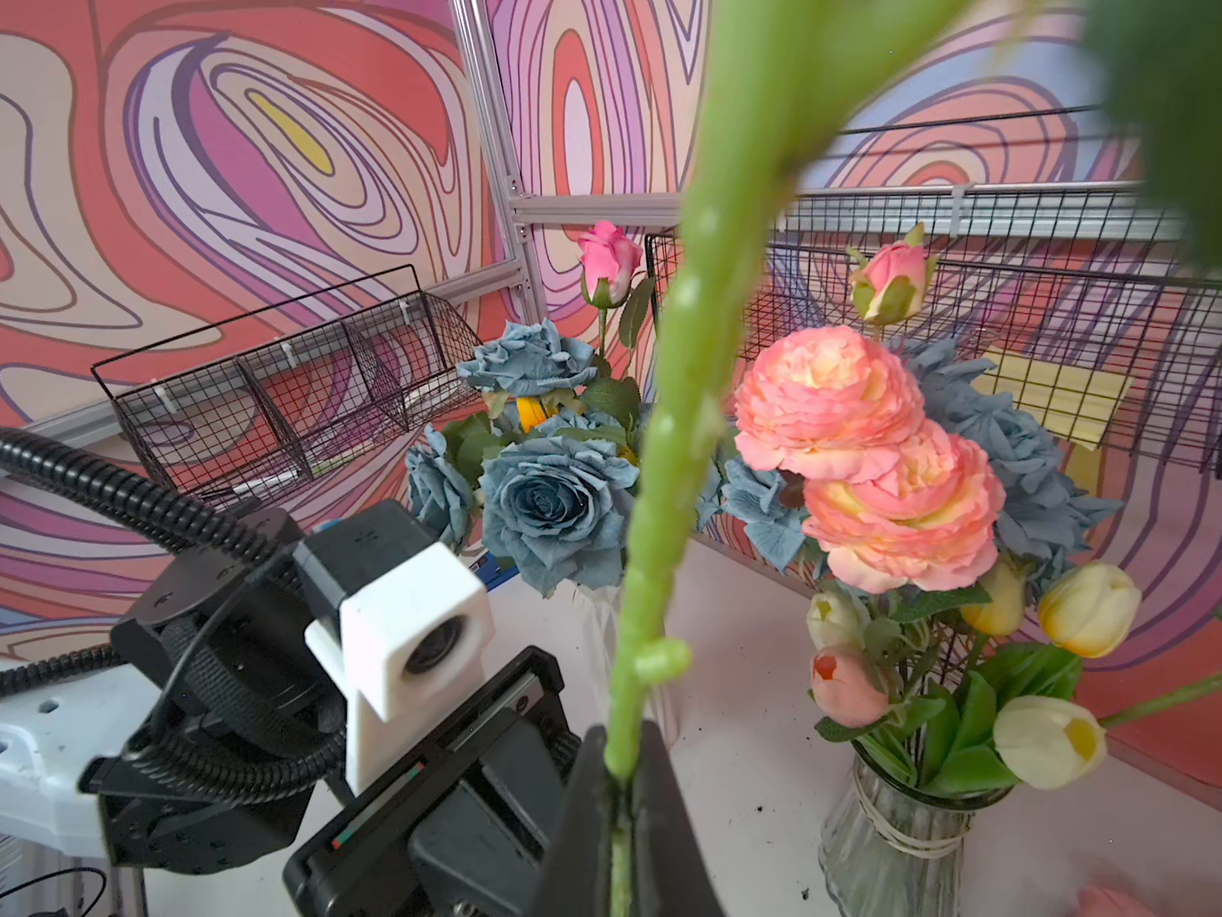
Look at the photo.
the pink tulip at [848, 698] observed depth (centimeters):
25.1
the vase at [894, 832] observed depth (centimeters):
33.1
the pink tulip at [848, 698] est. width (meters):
0.028
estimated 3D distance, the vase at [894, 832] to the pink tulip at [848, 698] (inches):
6.1
